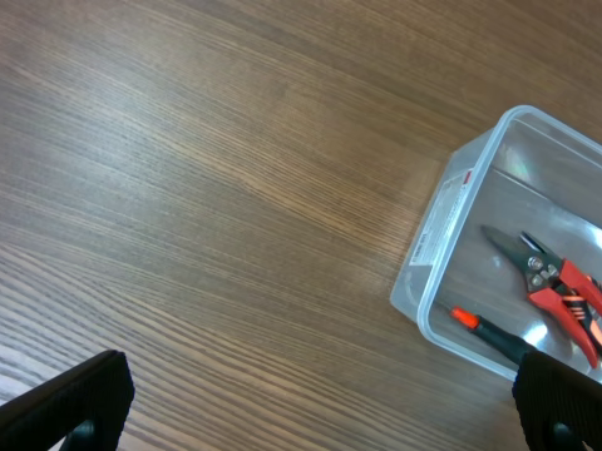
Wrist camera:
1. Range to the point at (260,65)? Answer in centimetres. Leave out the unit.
36.2
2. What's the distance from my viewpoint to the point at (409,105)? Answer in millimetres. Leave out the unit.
376
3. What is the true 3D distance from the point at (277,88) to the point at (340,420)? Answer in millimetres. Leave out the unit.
299
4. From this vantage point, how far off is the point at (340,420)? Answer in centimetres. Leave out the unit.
35.5
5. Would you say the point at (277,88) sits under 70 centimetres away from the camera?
yes
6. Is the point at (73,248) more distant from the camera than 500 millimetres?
no
